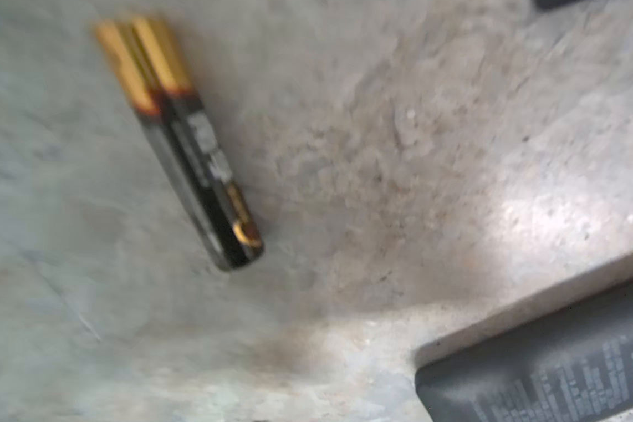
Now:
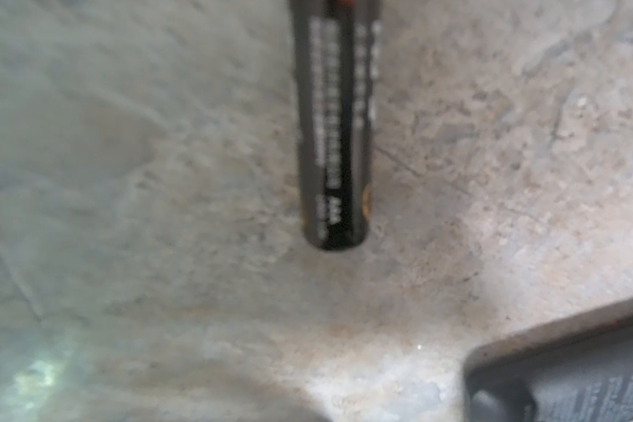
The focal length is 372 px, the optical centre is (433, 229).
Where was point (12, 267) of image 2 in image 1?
[76, 310]
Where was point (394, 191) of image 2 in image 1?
[286, 219]
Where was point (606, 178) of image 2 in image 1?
[474, 168]
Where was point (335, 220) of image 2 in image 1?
[219, 249]
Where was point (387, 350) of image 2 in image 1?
[342, 346]
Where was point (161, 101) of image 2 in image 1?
[116, 196]
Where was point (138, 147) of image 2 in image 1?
[114, 225]
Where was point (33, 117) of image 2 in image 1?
[58, 221]
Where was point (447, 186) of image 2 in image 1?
[326, 207]
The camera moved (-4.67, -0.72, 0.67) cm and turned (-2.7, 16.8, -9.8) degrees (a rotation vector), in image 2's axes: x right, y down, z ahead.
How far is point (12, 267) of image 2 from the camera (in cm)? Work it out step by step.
Same point in image 1: (76, 310)
Lens distortion: small, but non-square pixels can throw off triangulation
Estimated depth: about 5.2 cm
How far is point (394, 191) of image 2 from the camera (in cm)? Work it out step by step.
Same point in image 1: (286, 219)
Lens distortion: small
With the camera's turn undone = (286, 219) rotated by (2.7, -16.8, 9.8) degrees = (145, 158)
Disparity in x = 145 - 394 = -249 px
Pixels from centre = 145 - 433 = -288 px
Depth = (focal length * move right - pixels from centre * move ahead) / disparity = (372 * (-4.67) - (-288) * 0.67) / (-249) = (-1737.24 - (-192.96)) / (-249) = -1544.28 / (-249) = 6.2 cm
